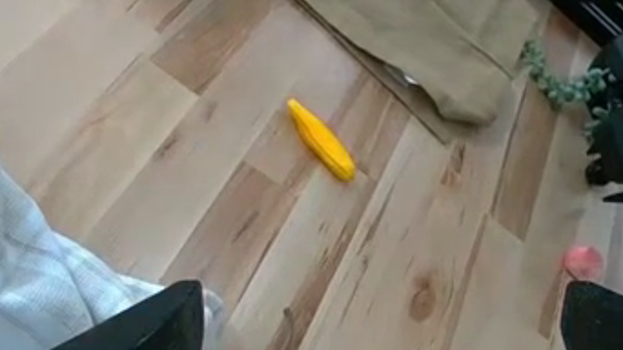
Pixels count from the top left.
1. In the direction the fingers point, how far is the yellow banana ahead of the jaws, in centimetres?
29.1
2. is the yellow banana on the gripper's right side
Yes or no?
no
